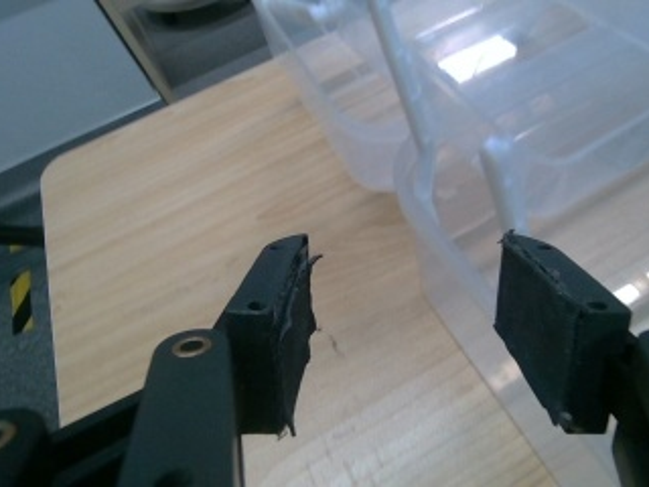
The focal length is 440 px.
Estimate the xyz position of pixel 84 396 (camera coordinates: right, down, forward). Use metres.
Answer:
(-0.150, 0.096, 0.287)

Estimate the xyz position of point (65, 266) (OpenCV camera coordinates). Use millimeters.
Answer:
(-197, 18, 352)

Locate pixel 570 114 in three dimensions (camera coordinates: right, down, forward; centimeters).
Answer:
(18.5, -9.7, 31.6)

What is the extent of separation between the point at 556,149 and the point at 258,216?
0.223 m

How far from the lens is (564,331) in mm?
72

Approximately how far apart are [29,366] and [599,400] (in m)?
1.230

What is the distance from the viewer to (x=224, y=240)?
13.01 inches

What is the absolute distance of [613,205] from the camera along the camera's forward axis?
27.0 centimetres

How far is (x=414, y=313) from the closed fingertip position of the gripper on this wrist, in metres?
0.161

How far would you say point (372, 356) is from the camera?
257mm

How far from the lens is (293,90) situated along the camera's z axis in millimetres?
409

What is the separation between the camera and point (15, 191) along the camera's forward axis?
4.556ft

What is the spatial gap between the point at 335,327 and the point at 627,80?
29.3cm

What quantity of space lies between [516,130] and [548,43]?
0.350 feet

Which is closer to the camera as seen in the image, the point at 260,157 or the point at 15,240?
the point at 260,157

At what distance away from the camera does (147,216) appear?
14.26 inches

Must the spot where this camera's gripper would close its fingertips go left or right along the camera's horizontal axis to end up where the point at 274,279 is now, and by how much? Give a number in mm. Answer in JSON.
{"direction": "left", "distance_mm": 28}

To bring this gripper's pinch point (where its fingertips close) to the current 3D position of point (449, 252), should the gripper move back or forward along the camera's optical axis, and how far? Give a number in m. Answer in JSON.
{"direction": "forward", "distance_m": 0.061}

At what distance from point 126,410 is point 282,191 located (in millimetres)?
282

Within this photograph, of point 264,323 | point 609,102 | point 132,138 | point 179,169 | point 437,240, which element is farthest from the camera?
point 132,138

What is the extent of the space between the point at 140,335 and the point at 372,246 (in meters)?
0.165

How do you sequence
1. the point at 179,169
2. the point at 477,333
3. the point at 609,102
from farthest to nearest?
the point at 179,169, the point at 609,102, the point at 477,333

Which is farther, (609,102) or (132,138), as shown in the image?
(132,138)

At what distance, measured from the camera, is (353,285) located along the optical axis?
285 millimetres

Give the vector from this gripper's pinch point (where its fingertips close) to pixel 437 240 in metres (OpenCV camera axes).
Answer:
(0.028, -0.008, 0.066)

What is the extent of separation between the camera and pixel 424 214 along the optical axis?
7.25 inches

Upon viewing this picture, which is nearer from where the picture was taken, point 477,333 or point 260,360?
point 260,360
